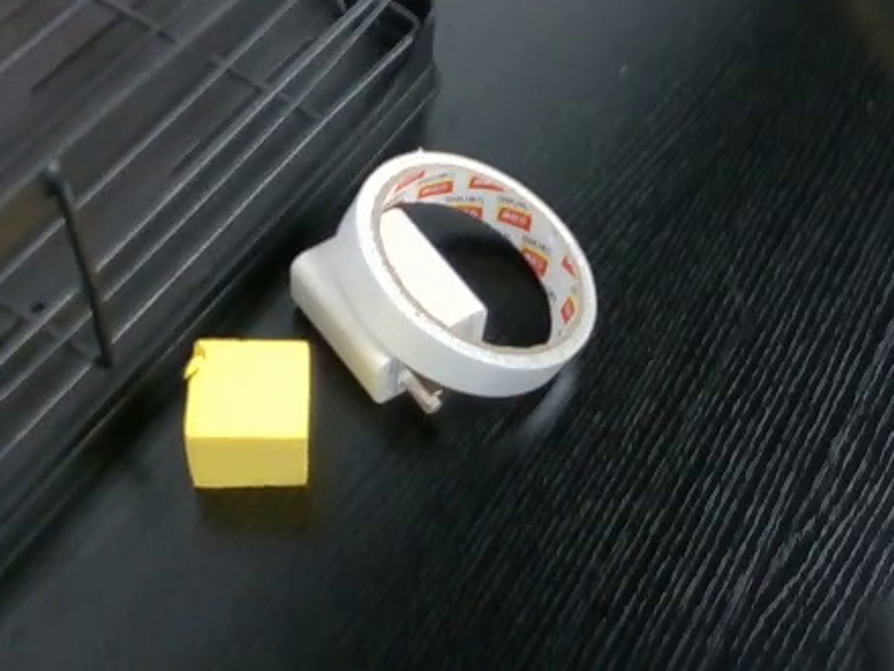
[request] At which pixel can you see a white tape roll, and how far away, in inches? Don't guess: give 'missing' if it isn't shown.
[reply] (561,293), 18 inches
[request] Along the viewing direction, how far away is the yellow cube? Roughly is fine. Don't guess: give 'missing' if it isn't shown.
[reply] Depth: 15 inches.
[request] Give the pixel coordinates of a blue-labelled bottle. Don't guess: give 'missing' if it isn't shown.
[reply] missing
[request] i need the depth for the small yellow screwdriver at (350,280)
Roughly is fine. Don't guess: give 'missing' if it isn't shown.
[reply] missing
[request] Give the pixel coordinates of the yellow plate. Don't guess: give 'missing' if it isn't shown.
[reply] missing
